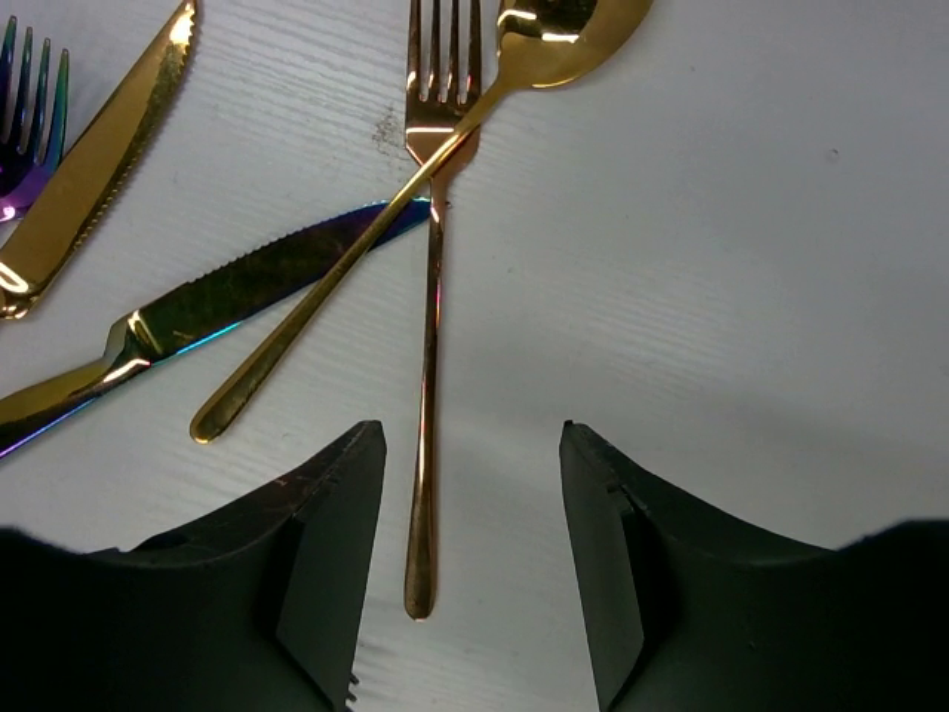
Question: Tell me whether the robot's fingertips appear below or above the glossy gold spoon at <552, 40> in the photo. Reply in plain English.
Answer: In the photo, the robot's fingertips are below the glossy gold spoon at <552, 40>.

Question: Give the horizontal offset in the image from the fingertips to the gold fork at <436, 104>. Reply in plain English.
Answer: Lining my fingers up with the gold fork at <436, 104> takes a sideways move of 1.1 cm left.

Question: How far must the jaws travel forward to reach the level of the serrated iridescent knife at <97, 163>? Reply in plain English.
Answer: Along the gripper's pointing direction, the serrated iridescent knife at <97, 163> lies ahead of the fingertips by 8.1 cm.

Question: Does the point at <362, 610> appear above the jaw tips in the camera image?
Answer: No.

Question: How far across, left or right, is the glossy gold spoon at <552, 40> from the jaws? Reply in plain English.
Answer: The side offset from the fingertips to the glossy gold spoon at <552, 40> works out to 2.4 cm right.

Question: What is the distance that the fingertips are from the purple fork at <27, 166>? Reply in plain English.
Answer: Straight-line range from the fingertips to the purple fork at <27, 166>: 16.2 cm.

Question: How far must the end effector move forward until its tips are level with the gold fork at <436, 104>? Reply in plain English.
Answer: Counting only the direction the gripper points, the gold fork at <436, 104> is ahead of the jaw tips by 9.4 cm.

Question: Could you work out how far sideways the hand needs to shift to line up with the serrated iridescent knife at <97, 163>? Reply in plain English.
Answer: For the fingers to line up with the serrated iridescent knife at <97, 163>, the hand should shift 11.8 cm left.

